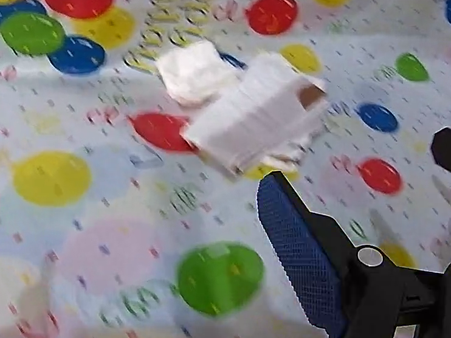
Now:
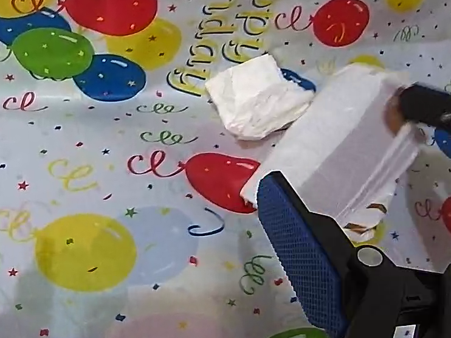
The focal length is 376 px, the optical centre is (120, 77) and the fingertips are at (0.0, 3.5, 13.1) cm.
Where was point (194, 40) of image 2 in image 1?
[144, 26]
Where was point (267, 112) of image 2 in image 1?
[203, 83]
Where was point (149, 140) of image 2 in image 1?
[106, 101]
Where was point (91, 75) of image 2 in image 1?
[62, 53]
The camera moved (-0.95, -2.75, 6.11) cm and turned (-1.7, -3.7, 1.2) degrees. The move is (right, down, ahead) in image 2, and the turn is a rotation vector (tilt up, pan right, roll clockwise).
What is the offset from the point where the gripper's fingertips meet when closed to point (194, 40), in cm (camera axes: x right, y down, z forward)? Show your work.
Match in image 1: (144, 26)
Lens distortion: small
Without the rotation = (144, 26) rotated by (1.7, 3.7, -1.2) degrees = (167, 13)
Shift in x = 167 − 194 = -27 px
Pixels from centre = 167 − 120 = 47 px
Depth = (focal length × move right − pixels from centre × move ahead) ÷ shift = (376 × (-0.95) − 47 × 6.11) ÷ (-27) = (-357.2 − 287.17) ÷ (-27) = -644.37 ÷ (-27) = 23.9 cm
Right of the camera = (x − centre x) × depth ÷ focal length = (194 − 120) × 23.9 ÷ 376 = 4.7 cm
Down from the camera = (y − centre y) × depth ÷ focal length = (40 − 77) × 23.9 ÷ 376 = -2.4 cm
Offset = (right, down, depth) − fingertips = (4.7, -2.4, 23.9) − (0.0, 3.5, 13.1) = (4.7, -5.9, 10.8) cm
If I closed now, would that point be between the fingertips? no
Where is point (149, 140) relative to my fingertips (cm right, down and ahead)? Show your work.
Match in image 1: (106, 101)
Lens distortion: small
Without the rotation = (106, 101) rotated by (1.7, 3.7, -1.2) degrees = (131, 90)
Shift in y = 90 − 140 = -50 px
Pixels from centre = 90 − 77 = 13 px
Depth = (focal length × move down − pixels from centre × move ahead) ÷ shift = (376 × (-2.75) − 13 × 6.11) ÷ (-50) = (-1034 − 79.43) ÷ (-50) = -1113.43 ÷ (-50) = 22.3 cm
Right of the camera = (x − centre x) × depth ÷ focal length = (149 − 120) × 22.3 ÷ 376 = 1.7 cm
Down from the camera = (y − centre y) × depth ÷ focal length = (140 − 77) × 22.3 ÷ 376 = 3.7 cm
Offset = (right, down, depth) − fingertips = (1.7, 3.7, 22.3) − (0.0, 3.5, 13.1) = (1.7, 0.2, 9.2) cm
If I closed now, would that point be between the fingertips? no
